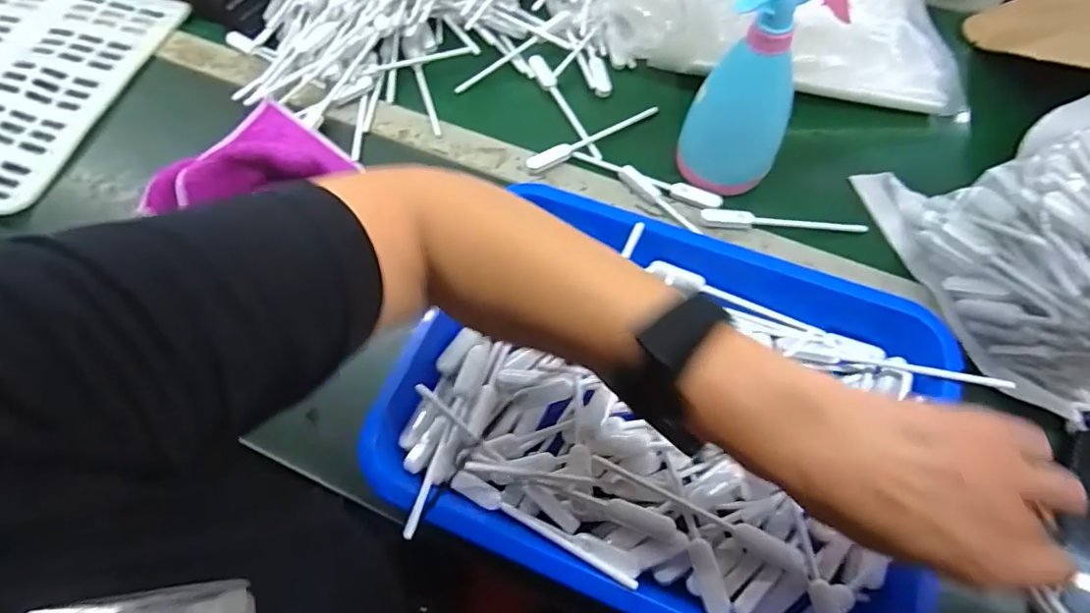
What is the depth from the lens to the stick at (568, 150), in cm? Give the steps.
Opposite edges: (528, 168), (658, 109)
Actual size across the view ≈ 13.9 cm
Size in the image = √((658 - 528)² + (168 - 109)²) = 143 px
Focal length ≈ 550 px
Depth = focal length × actual size / size in the image = 550 × 13.9 / 143 = 53.5 cm
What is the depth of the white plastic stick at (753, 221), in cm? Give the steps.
Opposite edges: (699, 217), (868, 227)
Actual size across the view ≈ 15.0 cm
Size in the image = √((868 - 699)² + (227 - 217)²) = 169 px
Depth = focal length × actual size / size in the image = 550 × 15.0 / 169 = 48.8 cm
